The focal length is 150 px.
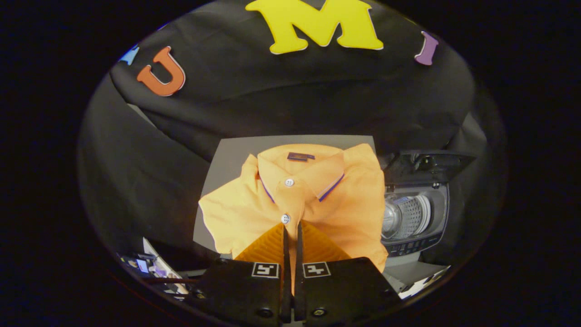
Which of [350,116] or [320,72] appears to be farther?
[350,116]

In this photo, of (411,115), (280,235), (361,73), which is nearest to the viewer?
(280,235)

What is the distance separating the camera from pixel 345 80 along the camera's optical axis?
0.432m

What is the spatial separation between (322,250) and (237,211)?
122mm

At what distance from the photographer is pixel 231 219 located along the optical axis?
15.8 cm

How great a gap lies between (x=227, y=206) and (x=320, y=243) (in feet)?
0.440

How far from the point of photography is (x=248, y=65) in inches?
14.61

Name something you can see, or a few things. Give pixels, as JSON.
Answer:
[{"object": "lid", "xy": [424, 165]}]

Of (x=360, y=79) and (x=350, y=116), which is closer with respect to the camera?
(x=360, y=79)

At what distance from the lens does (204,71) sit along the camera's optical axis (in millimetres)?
360

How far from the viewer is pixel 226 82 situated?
443mm

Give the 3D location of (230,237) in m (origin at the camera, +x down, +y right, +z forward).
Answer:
(0.102, -0.080, 0.148)

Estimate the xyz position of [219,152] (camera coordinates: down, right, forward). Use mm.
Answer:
(-36, -183, 319)

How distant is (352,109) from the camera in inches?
23.16

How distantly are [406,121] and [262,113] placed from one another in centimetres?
78.0

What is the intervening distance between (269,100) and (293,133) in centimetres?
28.8

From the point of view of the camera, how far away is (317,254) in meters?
0.082

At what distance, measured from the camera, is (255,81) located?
45.3 cm
